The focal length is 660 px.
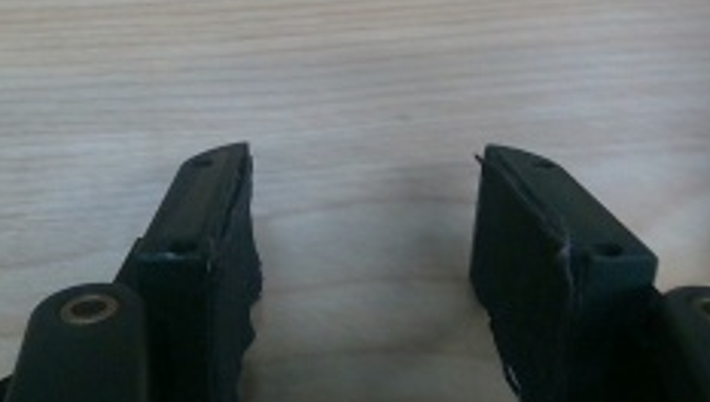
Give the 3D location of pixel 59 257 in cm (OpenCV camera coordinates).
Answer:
(-5.1, 1.0, 11.1)

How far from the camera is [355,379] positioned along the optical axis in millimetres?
109

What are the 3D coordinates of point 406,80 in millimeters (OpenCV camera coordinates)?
(10, -23, 128)

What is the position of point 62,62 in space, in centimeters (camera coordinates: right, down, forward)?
(-5.7, -2.7, 12.4)

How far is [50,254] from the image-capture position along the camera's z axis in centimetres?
11.1

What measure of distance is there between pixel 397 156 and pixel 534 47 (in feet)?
0.122

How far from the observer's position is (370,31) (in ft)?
0.431

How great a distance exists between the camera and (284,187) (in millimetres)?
118

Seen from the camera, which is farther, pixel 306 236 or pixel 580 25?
pixel 580 25

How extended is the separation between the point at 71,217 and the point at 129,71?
0.101 feet

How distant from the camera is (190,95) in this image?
0.123 metres

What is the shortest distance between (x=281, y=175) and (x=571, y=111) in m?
0.056

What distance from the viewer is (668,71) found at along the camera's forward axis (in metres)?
0.133

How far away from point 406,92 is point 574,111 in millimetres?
32

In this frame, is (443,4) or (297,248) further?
(443,4)

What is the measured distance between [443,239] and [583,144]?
33 mm

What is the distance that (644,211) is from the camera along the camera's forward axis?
12.3cm

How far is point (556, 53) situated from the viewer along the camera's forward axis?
0.436 ft

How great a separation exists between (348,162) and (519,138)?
0.106ft

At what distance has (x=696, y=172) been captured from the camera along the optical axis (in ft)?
0.412
